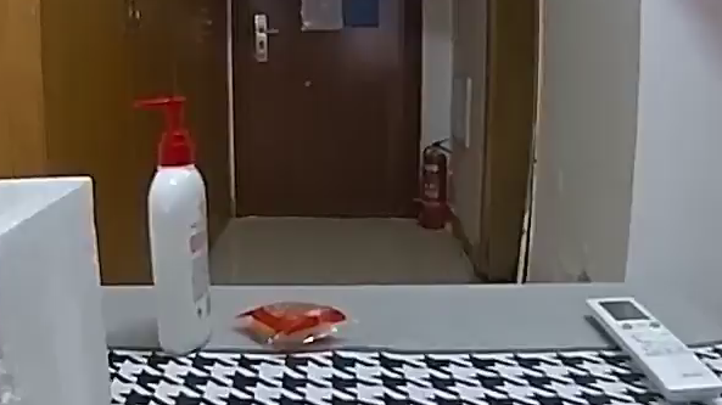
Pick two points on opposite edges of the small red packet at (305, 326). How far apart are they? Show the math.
Actual span ≈ 8.6 cm
Opposite edges: (240, 326), (342, 326)
Span in the image = 342 − 240 = 102 px
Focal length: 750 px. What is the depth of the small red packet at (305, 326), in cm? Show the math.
Distance = focal length × actual span / span in the image = 750 × 8.6 / 102 = 63.2 cm
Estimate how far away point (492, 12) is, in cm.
279.3
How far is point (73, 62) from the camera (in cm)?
172.8
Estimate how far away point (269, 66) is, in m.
3.984
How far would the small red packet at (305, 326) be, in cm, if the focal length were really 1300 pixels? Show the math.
Distance = focal length × actual span / span in the image = 1300 × 8.6 / 102 = 109.6 cm
